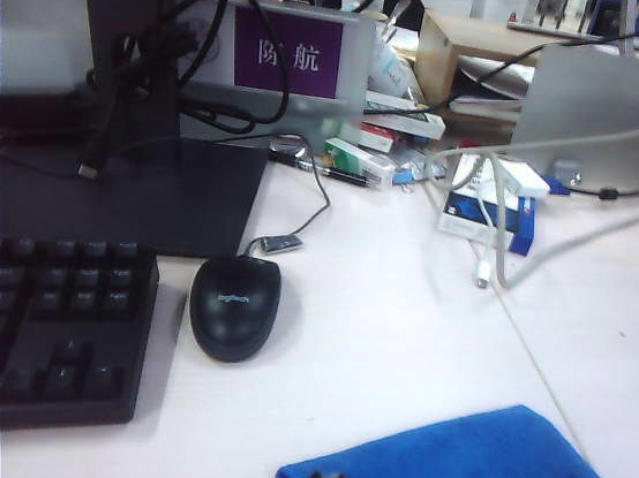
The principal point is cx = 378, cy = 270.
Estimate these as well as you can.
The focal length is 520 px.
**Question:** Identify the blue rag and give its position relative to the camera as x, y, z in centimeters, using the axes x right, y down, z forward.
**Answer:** (6.5, 11.8, 30.0)

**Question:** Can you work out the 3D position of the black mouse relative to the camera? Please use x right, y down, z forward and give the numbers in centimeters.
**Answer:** (-10.1, 1.6, 36.6)

